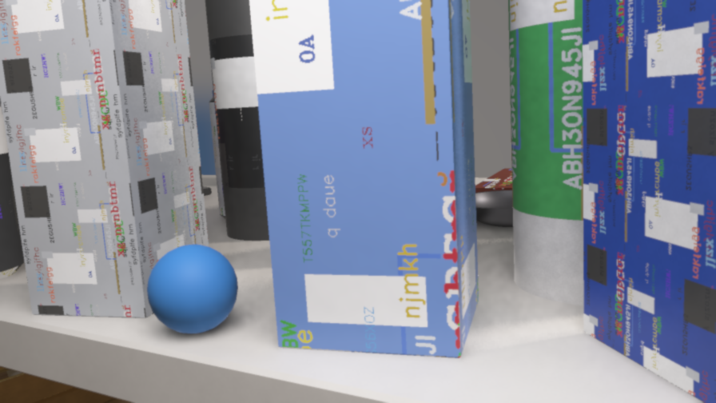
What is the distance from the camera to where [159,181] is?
1.068 ft

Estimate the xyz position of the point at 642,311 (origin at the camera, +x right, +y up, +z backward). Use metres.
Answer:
(0.100, -0.038, -0.222)

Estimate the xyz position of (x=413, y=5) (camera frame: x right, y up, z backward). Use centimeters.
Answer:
(2.0, 6.9, -22.5)

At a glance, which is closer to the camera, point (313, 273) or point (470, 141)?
point (313, 273)

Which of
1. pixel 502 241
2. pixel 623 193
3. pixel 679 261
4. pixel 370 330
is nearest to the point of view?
pixel 679 261

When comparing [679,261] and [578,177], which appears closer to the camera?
[679,261]

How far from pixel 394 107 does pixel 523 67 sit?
0.098 m

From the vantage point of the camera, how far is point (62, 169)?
1.014ft

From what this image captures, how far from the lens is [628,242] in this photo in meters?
0.227

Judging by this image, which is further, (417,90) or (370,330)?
(370,330)

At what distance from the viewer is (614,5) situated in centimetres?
22.2

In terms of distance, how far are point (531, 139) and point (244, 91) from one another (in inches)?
9.16

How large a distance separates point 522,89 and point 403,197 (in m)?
0.103

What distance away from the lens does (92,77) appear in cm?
29.7

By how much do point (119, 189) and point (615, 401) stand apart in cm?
23.1

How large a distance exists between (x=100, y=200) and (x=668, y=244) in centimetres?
24.7

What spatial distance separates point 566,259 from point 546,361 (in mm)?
71

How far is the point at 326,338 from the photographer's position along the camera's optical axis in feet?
0.843

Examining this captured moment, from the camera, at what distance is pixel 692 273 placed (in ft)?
0.648

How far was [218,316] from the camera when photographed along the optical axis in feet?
0.913

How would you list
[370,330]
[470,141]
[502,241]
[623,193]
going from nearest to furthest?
[623,193] < [370,330] < [470,141] < [502,241]

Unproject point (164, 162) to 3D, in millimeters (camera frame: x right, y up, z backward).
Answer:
(-101, 20, -330)

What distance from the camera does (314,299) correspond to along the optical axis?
0.255 meters
